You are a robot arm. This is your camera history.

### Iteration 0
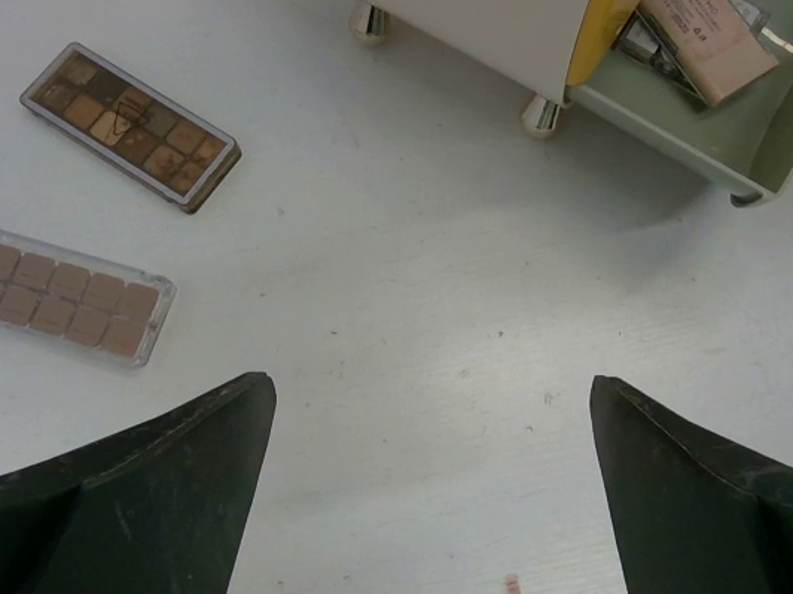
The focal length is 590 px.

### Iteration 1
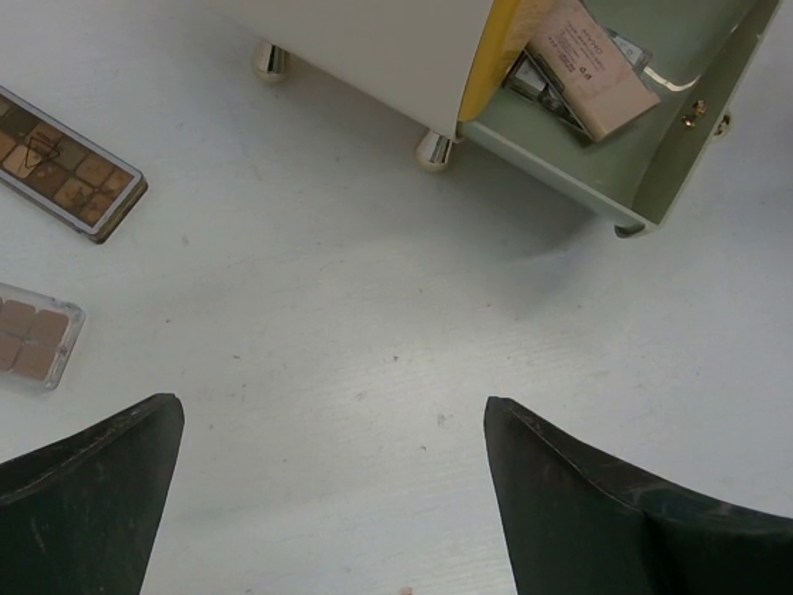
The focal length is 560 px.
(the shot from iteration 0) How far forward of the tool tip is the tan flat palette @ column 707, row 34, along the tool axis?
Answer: 25.6 cm
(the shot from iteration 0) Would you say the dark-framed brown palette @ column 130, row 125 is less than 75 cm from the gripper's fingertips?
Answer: Yep
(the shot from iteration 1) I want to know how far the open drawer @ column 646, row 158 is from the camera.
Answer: 35.1 cm
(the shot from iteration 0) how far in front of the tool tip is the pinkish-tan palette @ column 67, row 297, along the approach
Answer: 13.1 cm
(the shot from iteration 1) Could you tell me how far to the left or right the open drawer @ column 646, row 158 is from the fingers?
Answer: Right 19.1 cm
